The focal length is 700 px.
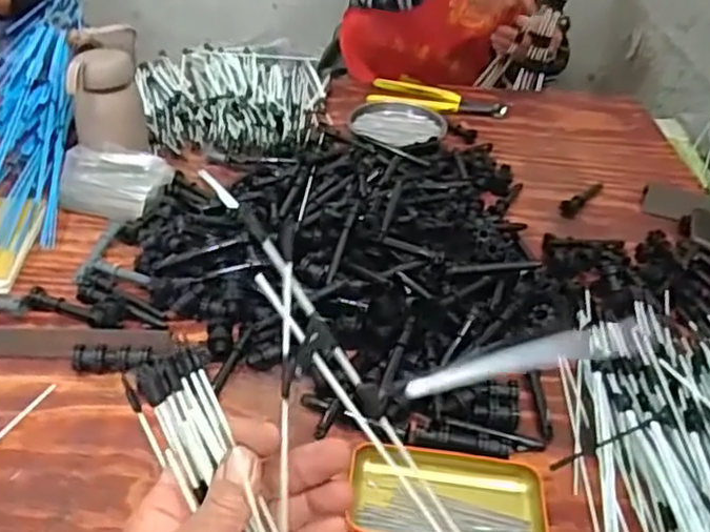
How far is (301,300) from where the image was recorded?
33.1 cm

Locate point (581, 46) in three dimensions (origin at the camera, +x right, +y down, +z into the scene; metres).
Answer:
(0.692, -0.672, 2.147)

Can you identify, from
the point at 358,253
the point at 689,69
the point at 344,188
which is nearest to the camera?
the point at 358,253

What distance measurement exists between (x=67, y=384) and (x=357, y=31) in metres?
1.049

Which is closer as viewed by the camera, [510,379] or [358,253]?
[510,379]

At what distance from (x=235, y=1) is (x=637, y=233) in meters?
1.456

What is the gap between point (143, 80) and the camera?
3.506 ft

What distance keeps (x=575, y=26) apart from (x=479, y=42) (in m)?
0.976

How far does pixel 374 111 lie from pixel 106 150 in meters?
0.415

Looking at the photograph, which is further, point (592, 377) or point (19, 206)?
point (19, 206)

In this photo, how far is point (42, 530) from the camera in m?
0.494

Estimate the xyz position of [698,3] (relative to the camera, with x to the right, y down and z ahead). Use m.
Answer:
(0.762, -0.582, 1.559)

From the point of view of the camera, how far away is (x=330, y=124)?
982 mm

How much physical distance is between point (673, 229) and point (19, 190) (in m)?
0.761

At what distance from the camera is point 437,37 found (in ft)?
4.428

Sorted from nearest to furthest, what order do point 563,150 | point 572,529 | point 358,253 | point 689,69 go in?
point 572,529
point 358,253
point 563,150
point 689,69

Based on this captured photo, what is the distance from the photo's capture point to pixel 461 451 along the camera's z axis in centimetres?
56.1

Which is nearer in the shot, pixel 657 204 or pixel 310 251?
pixel 310 251

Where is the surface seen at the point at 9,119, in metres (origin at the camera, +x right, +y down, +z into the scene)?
(-0.411, -0.175, 0.821)

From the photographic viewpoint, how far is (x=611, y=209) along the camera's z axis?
2.905 feet

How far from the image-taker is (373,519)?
516mm

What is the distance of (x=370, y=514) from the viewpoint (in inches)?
20.45

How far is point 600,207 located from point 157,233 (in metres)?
0.543
